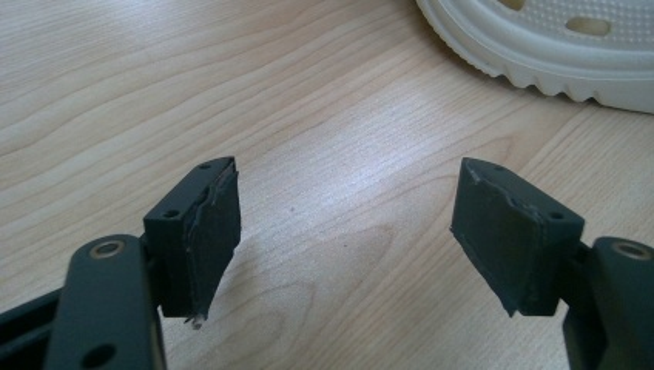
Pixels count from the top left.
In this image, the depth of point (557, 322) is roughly four inches.
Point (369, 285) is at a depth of five inches.
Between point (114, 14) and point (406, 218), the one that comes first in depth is point (406, 218).
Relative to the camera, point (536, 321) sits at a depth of five inches.
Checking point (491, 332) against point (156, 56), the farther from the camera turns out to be point (156, 56).
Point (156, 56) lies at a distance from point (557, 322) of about eight inches.
